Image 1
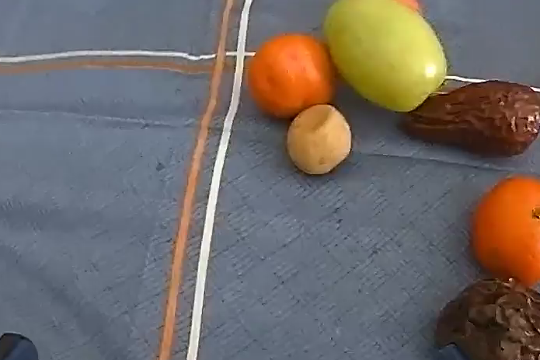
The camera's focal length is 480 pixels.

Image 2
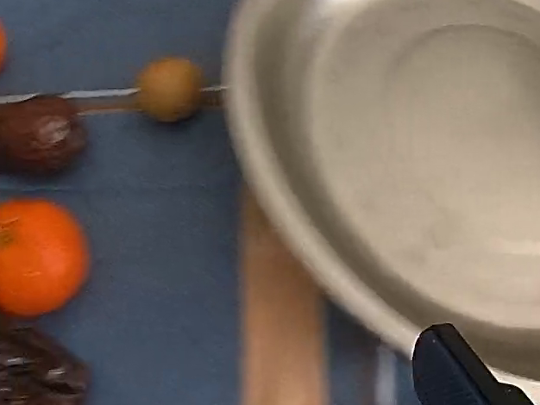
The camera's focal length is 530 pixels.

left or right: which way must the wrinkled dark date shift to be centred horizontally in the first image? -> left
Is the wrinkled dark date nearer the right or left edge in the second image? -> left
